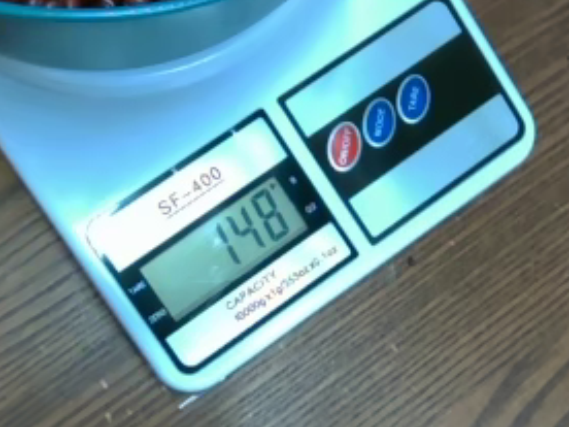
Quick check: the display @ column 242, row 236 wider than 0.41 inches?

Yes

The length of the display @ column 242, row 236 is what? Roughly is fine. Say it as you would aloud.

Two inches

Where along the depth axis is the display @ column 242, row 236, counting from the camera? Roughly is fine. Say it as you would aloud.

Eight inches

